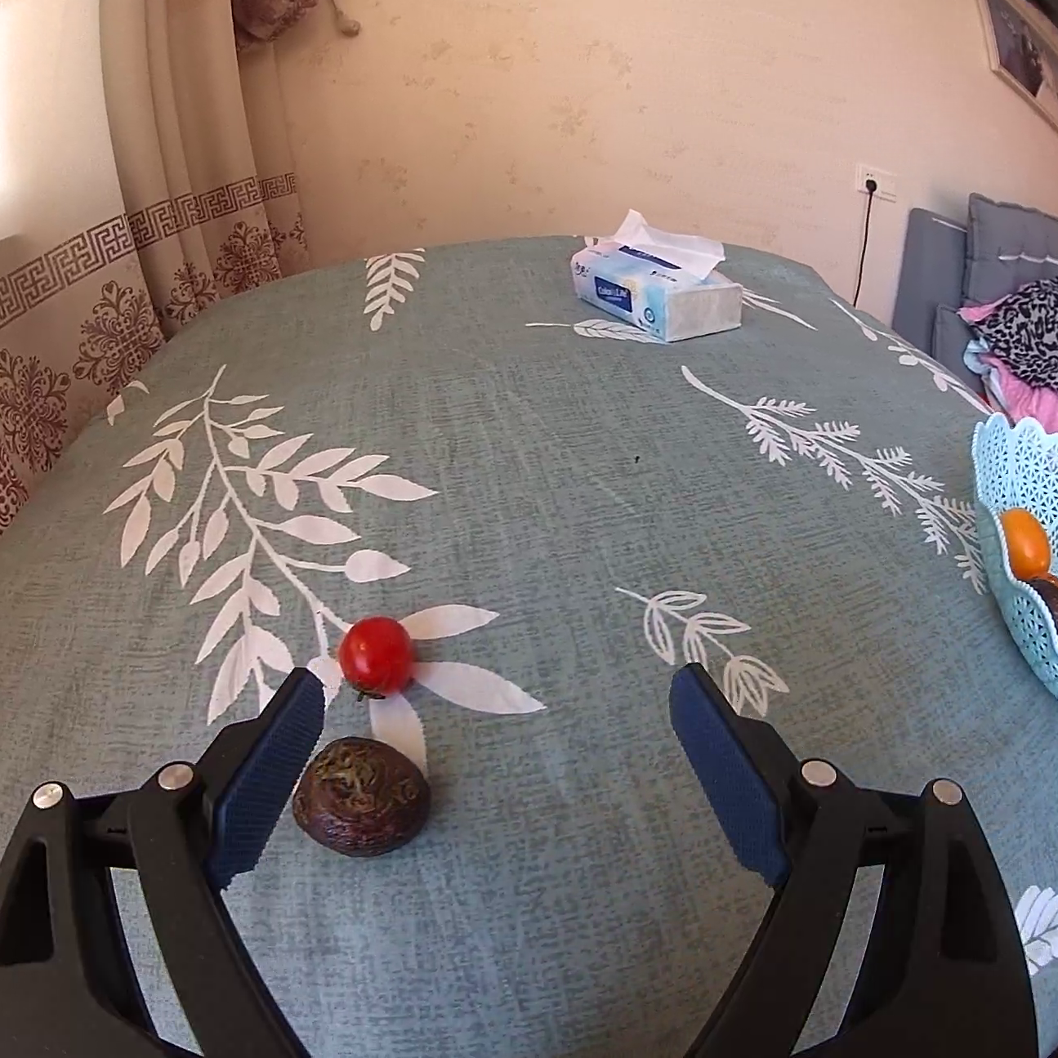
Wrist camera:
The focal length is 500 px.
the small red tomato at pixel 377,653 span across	26 mm
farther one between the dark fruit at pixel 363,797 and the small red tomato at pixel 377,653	the small red tomato
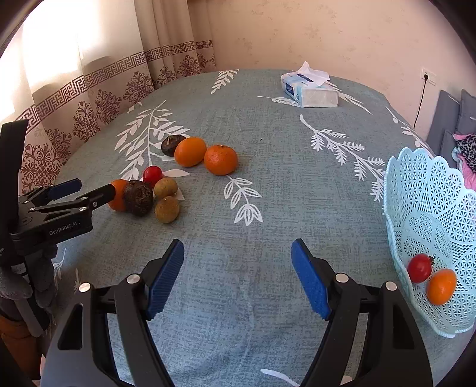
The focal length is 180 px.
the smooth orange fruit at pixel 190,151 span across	44 mm
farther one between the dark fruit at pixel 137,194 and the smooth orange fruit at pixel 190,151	the smooth orange fruit
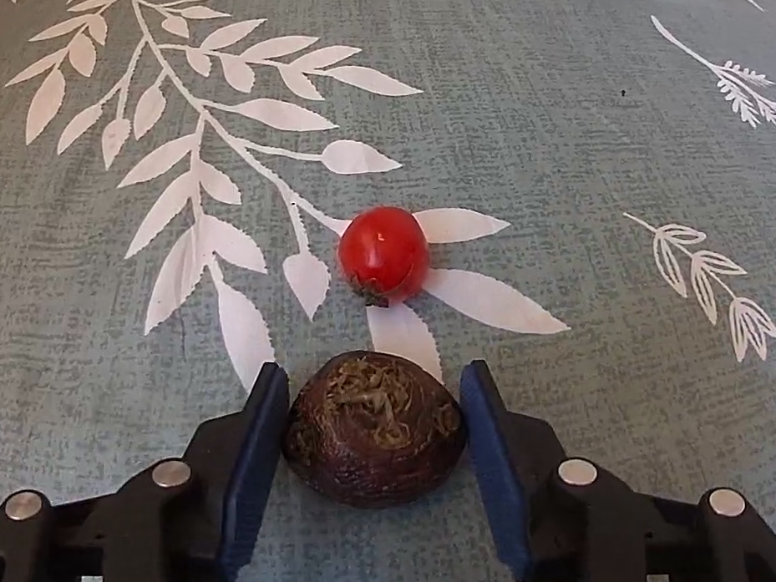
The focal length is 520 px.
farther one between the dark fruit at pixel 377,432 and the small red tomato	the small red tomato
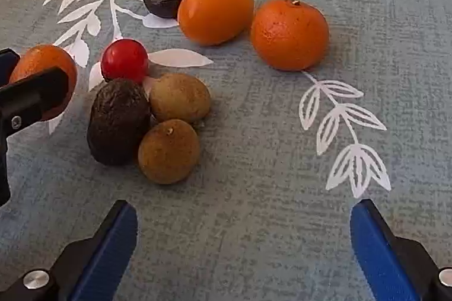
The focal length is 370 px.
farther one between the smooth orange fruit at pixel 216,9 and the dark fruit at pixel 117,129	the smooth orange fruit
